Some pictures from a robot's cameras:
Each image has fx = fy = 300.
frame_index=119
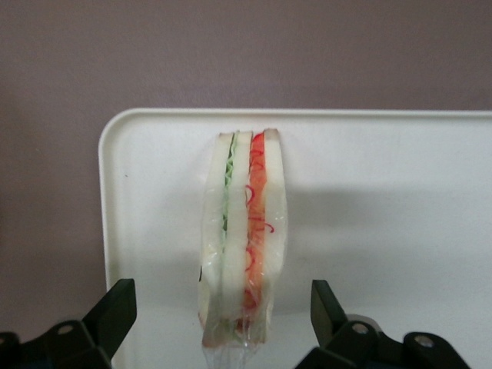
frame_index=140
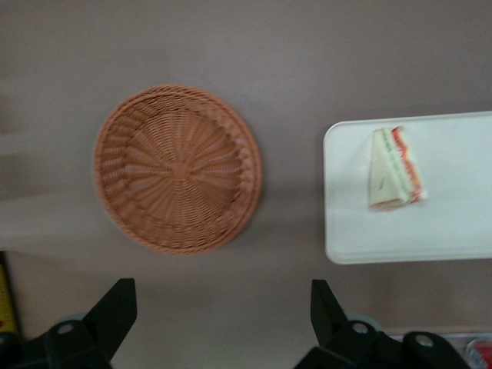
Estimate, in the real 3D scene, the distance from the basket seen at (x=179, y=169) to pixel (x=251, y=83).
20.1 cm.
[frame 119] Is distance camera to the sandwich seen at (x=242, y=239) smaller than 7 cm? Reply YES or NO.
NO.
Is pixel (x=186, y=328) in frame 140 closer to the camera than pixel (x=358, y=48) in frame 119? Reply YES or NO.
NO.
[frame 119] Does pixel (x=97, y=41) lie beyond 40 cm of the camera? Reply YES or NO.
NO.
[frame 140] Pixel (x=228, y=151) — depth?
53.4 cm.
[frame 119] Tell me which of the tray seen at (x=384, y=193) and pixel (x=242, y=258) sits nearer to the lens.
Pixel (x=242, y=258).
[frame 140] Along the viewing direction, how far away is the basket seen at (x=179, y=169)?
54.8 cm.
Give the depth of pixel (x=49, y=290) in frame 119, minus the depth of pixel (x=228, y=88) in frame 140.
-26.7 cm.
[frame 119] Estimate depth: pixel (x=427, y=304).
25.0 cm.
